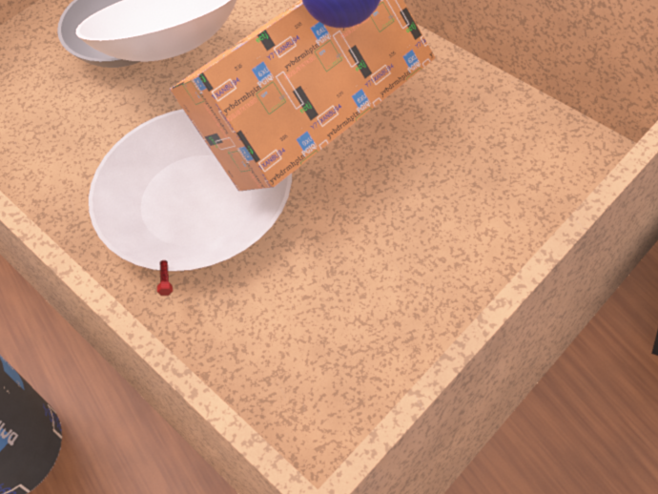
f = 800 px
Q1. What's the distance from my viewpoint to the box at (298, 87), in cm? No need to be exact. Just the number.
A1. 55

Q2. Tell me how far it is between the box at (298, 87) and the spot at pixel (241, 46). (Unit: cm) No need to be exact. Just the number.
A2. 5

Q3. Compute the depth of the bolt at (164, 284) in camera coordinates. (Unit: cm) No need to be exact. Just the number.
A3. 55

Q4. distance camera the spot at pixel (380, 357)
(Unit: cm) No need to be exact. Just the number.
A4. 54

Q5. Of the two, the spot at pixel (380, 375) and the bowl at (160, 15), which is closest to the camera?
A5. spot at pixel (380, 375)

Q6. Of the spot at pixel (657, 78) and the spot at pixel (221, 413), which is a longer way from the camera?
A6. spot at pixel (657, 78)

